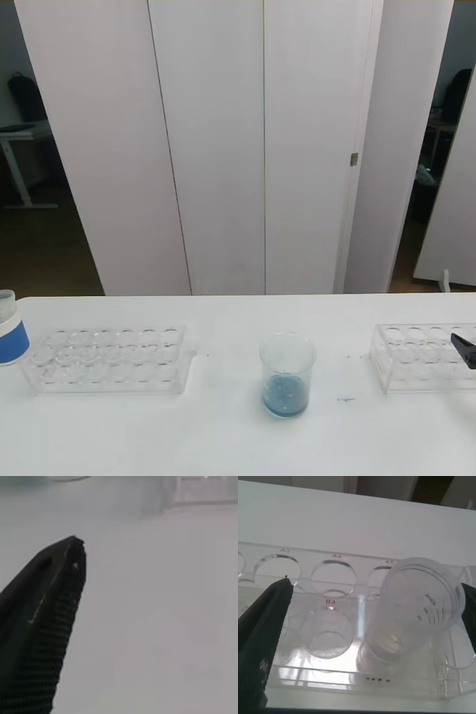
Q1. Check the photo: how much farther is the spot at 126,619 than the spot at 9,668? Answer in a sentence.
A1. Seen from the camera, the spot at 126,619 lies further off than the spot at 9,668 by about 24.2 centimeters.

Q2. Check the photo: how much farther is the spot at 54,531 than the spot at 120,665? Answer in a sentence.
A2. Seen from the camera, the spot at 54,531 lies further off than the spot at 120,665 by about 11.6 centimeters.

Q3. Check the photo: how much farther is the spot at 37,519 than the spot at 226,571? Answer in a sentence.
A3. Seen from the camera, the spot at 37,519 lies further off than the spot at 226,571 by about 9.3 centimeters.

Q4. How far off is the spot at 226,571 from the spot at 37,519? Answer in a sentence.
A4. Measured in 3D, the distance from the spot at 37,519 to the spot at 226,571 is 17.5 centimeters.

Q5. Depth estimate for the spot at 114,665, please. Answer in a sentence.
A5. Looking through the camera, the spot at 114,665 is about 30.3 centimeters away.

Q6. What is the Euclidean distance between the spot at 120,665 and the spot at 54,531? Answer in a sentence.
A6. distance from the spot at 120,665 to the spot at 54,531 is roughly 15.7 centimeters

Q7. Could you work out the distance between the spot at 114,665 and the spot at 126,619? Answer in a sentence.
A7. The distance of the spot at 114,665 from the spot at 126,619 is about 3.7 centimeters.

